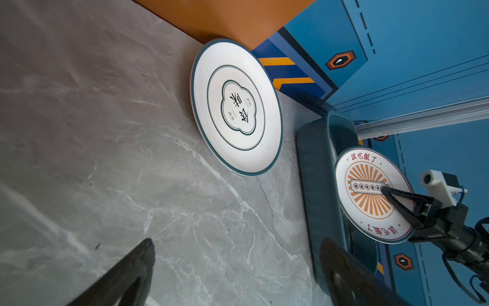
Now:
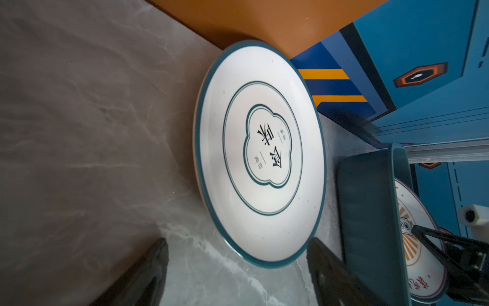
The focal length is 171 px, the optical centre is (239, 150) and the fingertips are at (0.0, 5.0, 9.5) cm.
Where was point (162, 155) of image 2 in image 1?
[173, 102]
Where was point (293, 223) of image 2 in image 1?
[257, 158]
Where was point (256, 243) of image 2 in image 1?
[232, 160]
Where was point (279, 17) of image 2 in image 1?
[238, 24]
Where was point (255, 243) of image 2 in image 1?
[231, 159]
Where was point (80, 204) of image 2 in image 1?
[137, 119]
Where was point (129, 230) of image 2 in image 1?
[159, 137]
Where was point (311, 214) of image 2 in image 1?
[270, 155]
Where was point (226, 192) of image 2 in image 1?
[211, 128]
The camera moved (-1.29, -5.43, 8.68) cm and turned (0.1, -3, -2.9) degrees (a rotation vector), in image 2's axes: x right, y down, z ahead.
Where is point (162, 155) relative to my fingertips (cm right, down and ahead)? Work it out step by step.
Match in image 1: (173, 102)
Lens distortion: small, but non-square pixels can throw off triangulation
Depth by eye ≈ 10.4 cm
Right of the camera = (x - centre x) * depth / focal length = (162 - 239) * 10.4 / 171 = -4.7 cm
Down from the camera = (y - centre y) * depth / focal length = (155 - 150) * 10.4 / 171 = 0.3 cm
From the fingertips = (right, down, depth) - fingertips = (-4.7, 0.3, 10.4) - (0.0, 5.0, 9.5) = (-4.7, -4.7, 0.9) cm
Between the fingers? no
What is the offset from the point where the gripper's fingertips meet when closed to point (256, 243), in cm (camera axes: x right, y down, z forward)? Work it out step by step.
Match in image 1: (232, 160)
Lens distortion: small
Without the rotation = (232, 160) rotated by (-0.1, 3, 2.9) degrees = (240, 160)
Parallax in y = 160 - 243 = -83 px
Pixels from centre = 160 - 150 = 10 px
Depth = (focal length * move down - pixels from centre * move ahead) / parallax = (171 * (-5.43) - 10 * 8.68) / (-83) = (-928.53 - 86.8) / (-83) = -1015.33 / (-83) = 12.2 cm
Right of the camera ≈ 1.3 cm
Down from the camera ≈ 6.2 cm
From the fingertips = (right, down, depth) - fingertips = (1.3, 6.2, 12.2) - (0.0, 5.0, 9.5) = (1.3, 1.2, 2.7) cm
Between the fingers? no
